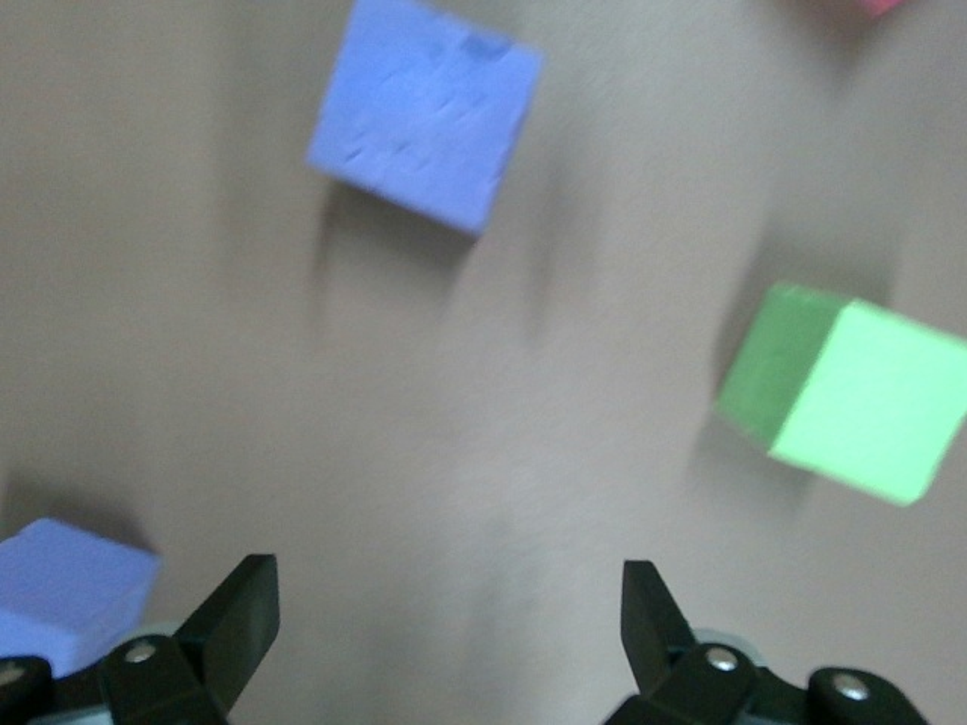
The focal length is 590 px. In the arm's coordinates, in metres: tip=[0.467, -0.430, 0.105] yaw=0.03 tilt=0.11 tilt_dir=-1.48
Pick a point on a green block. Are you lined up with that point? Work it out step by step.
Green block: pixel (846, 391)
Spot straight below the gripper: (464, 455)
Error right in the image ≈ 0.139 m
Error up in the image ≈ 0.042 m
Image right, in the arm's axes = (cos(yaw), sin(yaw)) = (cos(0.03), sin(0.03)) = (1.000, 0.030)
Image up, in the arm's axes = (-sin(yaw), cos(yaw)) = (-0.030, 1.000)
Move = error right × image right + error up × image up = 0.139 × (1.000, 0.030) + 0.042 × (-0.030, 1.000) = (0.138, 0.046) m
New position = tip + move = (0.467, -0.430) + (0.138, 0.046) = (0.605, -0.384) m
Length of the move = √(0.138² + 0.046²) = 0.145 m
Lined up (within 0.02 m)? 0.145 ≥ 0.02, so no
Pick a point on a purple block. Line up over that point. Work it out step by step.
Purple block: pixel (68, 589)
Spot straight below the gripper: (464, 455)
Error right in the image ≈ -0.175 m
Error up in the image ≈ -0.048 m
Image right, in the arm's axes = (cos(yaw), sin(yaw)) = (cos(0.03), sin(0.03)) = (1.000, 0.030)
Image up, in the arm's axes = (-sin(yaw), cos(yaw)) = (-0.030, 1.000)
Move = error right × image right + error up × image up = -0.175 × (1.000, 0.030) + (-0.048) × (-0.030, 1.000) = (-0.174, -0.053) m
New position = tip + move = (0.467, -0.430) + (-0.174, -0.053) = (0.293, -0.483) m
Length of the move = √((-0.174)² + (-0.053)²) = 0.182 m
Already lined up (within 0.02 m)? 0.182 ≥ 0.02, so no
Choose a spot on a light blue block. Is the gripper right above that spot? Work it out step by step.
Light blue block: pixel (425, 114)
Spot straight below the gripper: (464, 455)
Error right in the image ≈ -0.008 m
Error up in the image ≈ 0.138 m
Image right, in the arm's axes = (cos(yaw), sin(yaw)) = (cos(0.03), sin(0.03)) = (1.000, 0.030)
Image up, in the arm's axes = (-sin(yaw), cos(yaw)) = (-0.030, 1.000)
Move = error right × image right + error up × image up = -0.008 × (1.000, 0.030) + 0.138 × (-0.030, 1.000) = (-0.012, 0.138) m
New position = tip + move = (0.467, -0.430) + (-0.012, 0.138) = (0.455, -0.292) m
Length of the move = √((-0.012)² + 0.138²) = 0.139 m
Lined up (within 0.02 m)? 0.139 ≥ 0.02, so no
